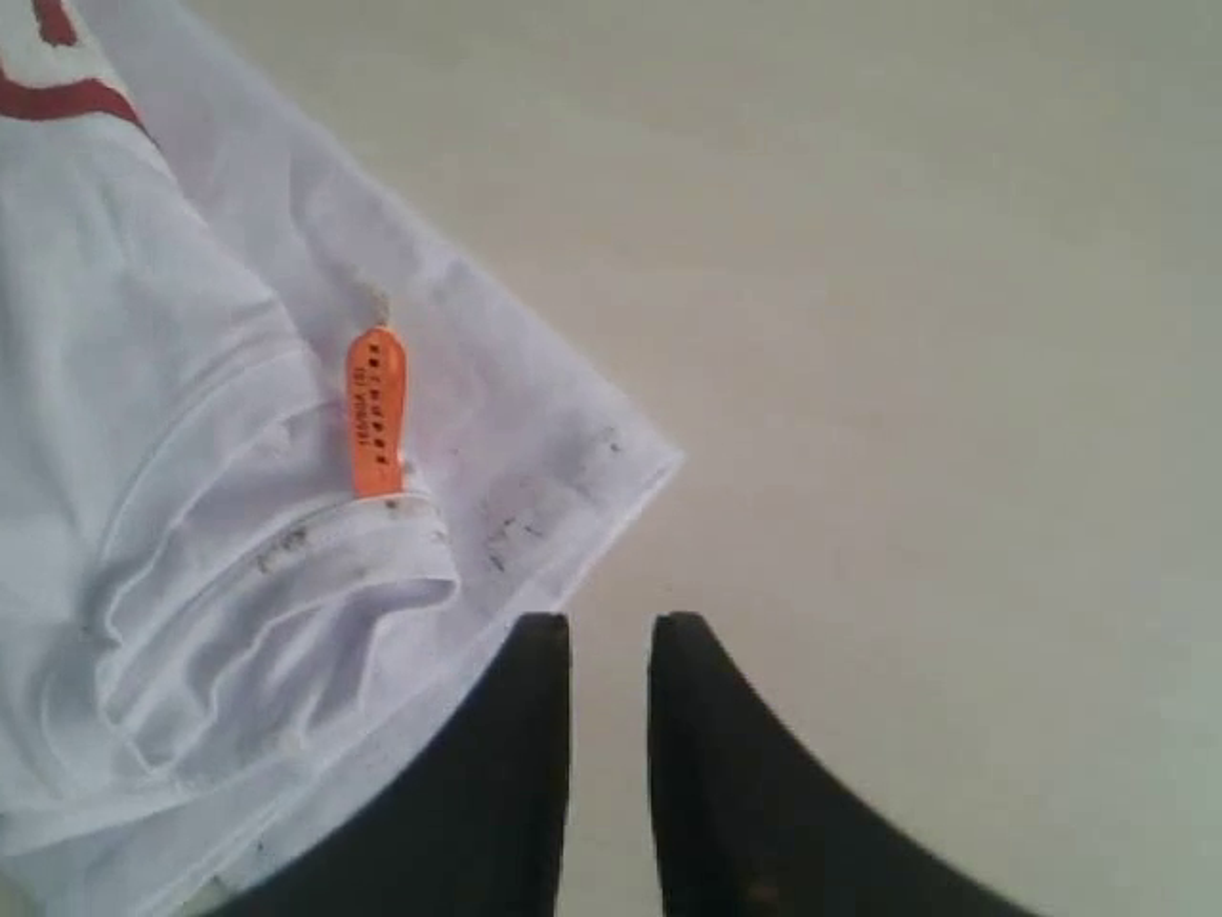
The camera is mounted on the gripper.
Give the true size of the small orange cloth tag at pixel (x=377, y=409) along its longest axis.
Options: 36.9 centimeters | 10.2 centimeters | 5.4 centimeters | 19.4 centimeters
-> 5.4 centimeters
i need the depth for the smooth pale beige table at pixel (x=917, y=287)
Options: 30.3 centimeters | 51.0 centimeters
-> 30.3 centimeters
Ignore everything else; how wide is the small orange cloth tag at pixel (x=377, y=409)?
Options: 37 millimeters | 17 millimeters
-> 17 millimeters
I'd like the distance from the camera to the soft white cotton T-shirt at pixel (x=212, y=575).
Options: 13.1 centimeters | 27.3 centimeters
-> 27.3 centimeters
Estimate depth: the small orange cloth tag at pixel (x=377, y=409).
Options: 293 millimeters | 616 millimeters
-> 293 millimeters
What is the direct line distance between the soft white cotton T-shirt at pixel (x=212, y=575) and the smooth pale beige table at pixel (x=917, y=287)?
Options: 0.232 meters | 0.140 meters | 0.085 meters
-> 0.232 meters
